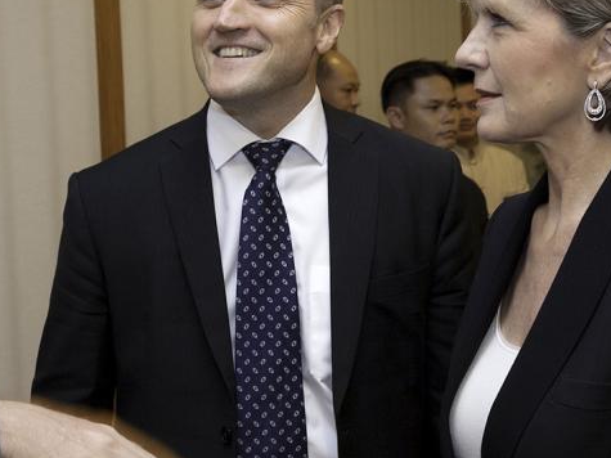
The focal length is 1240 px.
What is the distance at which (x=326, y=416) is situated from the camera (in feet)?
6.29

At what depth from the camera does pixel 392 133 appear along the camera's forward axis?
207 cm

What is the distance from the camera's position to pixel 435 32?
686cm

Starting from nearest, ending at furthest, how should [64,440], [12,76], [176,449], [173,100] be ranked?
[64,440] < [176,449] < [12,76] < [173,100]

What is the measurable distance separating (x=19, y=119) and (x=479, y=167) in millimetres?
1923

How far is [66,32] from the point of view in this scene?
391 centimetres

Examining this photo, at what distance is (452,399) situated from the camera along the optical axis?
5.66ft

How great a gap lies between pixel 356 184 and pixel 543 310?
0.53 meters

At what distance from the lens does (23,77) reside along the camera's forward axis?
12.2ft

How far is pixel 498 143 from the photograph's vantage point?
1.72 meters

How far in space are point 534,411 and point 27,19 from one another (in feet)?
8.66

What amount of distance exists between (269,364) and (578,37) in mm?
654

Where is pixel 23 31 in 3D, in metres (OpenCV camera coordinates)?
(-0.84, -0.59, 3.71)

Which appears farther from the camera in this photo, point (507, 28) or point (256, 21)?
point (256, 21)

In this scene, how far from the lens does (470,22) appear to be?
285 inches

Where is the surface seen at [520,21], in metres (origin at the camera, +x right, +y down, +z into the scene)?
(0.27, -0.27, 1.65)

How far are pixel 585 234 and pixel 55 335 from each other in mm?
877

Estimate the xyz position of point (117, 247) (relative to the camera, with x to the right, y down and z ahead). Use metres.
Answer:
(-0.30, 0.03, 1.96)

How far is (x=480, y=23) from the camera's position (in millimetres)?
1722

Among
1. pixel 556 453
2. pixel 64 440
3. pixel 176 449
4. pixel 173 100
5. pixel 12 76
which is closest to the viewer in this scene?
pixel 64 440

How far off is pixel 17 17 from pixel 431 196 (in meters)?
2.05

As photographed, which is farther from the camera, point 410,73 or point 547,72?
point 410,73
